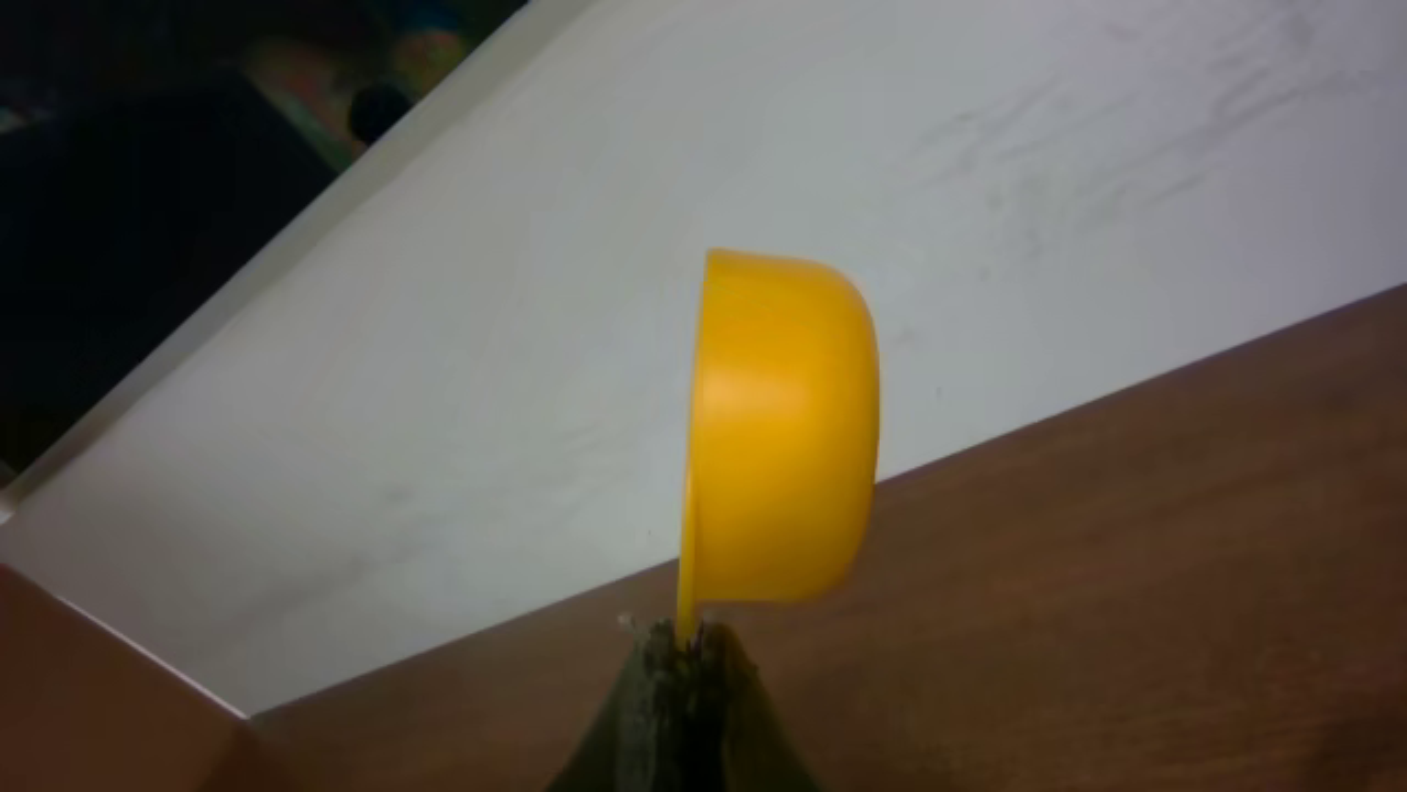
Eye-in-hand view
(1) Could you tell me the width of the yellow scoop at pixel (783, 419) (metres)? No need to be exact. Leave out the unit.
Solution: 0.03
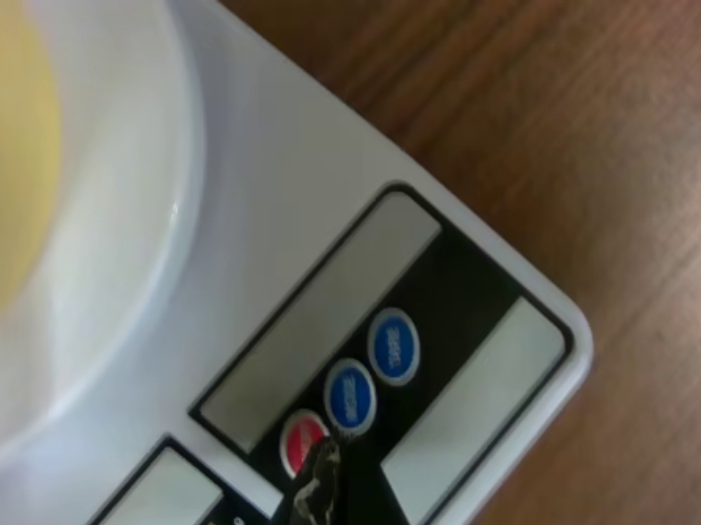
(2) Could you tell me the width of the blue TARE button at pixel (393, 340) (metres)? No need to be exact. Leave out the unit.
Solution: 0.01
